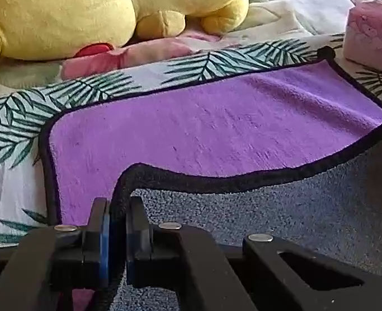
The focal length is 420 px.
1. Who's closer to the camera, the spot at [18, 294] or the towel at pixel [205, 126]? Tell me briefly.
The spot at [18, 294] is nearer.
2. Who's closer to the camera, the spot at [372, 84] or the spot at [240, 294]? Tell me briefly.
The spot at [240, 294] is nearer.
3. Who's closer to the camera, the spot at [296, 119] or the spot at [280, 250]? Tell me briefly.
The spot at [280, 250] is nearer.
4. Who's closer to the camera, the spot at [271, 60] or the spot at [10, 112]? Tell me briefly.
The spot at [10, 112] is nearer.
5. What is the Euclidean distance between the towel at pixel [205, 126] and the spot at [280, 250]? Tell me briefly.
The distance is about 22.8 cm.
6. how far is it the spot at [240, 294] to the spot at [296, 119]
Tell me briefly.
Estimated: 26.5 cm.
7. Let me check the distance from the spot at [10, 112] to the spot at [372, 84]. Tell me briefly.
I'd say 34.1 cm.
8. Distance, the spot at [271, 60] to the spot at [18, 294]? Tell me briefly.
About 38.0 cm apart.
